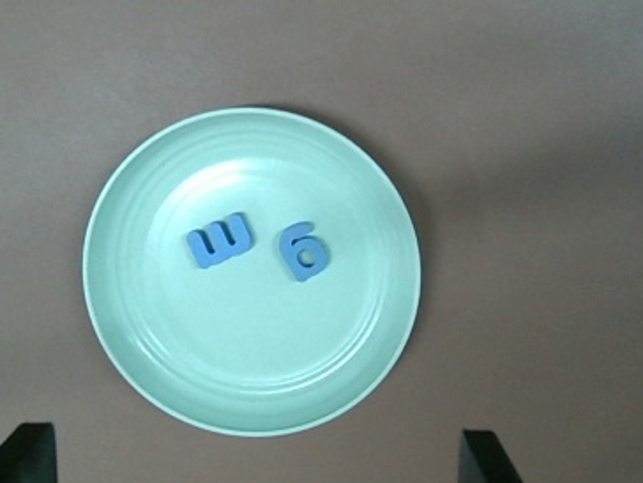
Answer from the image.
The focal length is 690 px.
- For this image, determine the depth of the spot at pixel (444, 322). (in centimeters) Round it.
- 43 cm
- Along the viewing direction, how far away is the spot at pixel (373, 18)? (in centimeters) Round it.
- 39 cm
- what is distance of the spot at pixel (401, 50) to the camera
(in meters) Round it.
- 0.40 m
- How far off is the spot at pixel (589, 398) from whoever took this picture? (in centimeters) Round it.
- 44 cm
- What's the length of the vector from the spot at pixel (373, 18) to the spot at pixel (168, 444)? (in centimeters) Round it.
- 30 cm
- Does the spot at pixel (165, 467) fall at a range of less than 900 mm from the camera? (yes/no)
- yes
